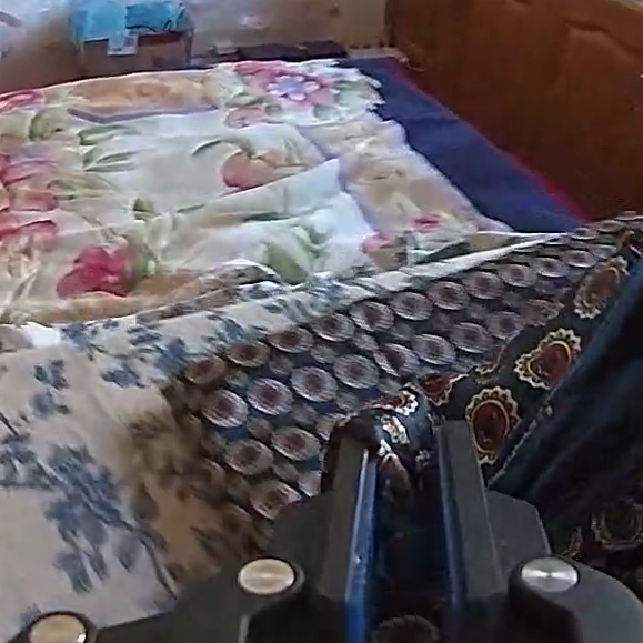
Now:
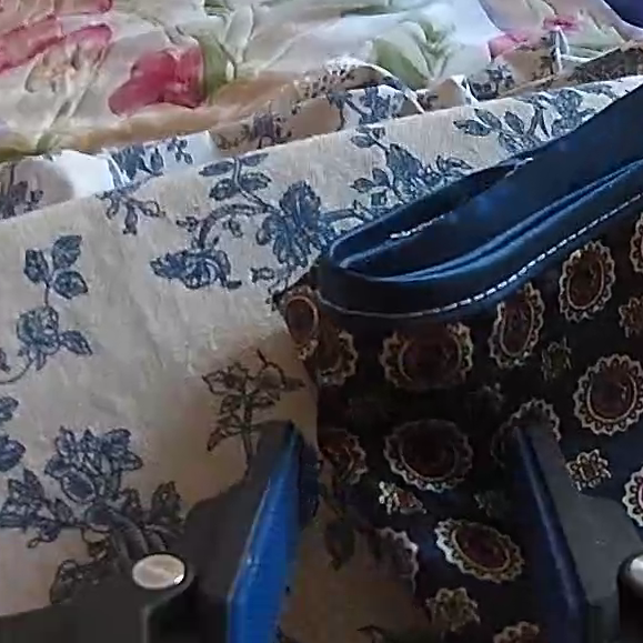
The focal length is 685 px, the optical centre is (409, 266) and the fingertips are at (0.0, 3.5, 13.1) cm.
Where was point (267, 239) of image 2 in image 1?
[160, 365]
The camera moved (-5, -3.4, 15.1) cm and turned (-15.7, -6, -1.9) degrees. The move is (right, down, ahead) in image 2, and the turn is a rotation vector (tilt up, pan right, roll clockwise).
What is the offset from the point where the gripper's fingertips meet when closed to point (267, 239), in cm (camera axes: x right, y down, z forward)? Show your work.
Match in image 1: (160, 365)
Lens distortion: too large to triangulate
Depth by eye ≈ 15.7 cm
Right of the camera = (x - centre x) · depth / focal length = (267 - 409) · 15.7 / 685 = -3.3 cm
Down from the camera = (y - centre y) · depth / focal length = (239 - 266) · 15.7 / 685 = -0.6 cm
From the fingertips = (right, down, depth) - fingertips = (-3.3, -0.6, 15.7) - (0.0, 3.5, 13.1) = (-3.3, -4.1, 2.6) cm
Between the fingers? no
